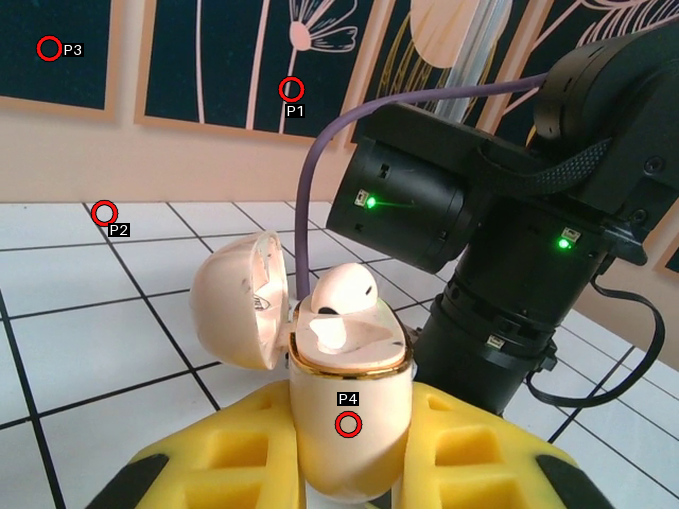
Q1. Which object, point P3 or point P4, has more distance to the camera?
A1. Point P3 is the more distant one.

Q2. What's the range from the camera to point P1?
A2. Looks like 603 millimetres.

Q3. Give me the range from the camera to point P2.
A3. 486 millimetres from the camera.

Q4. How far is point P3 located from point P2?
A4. I get 173 millimetres.

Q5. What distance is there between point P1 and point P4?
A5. Around 604 millimetres.

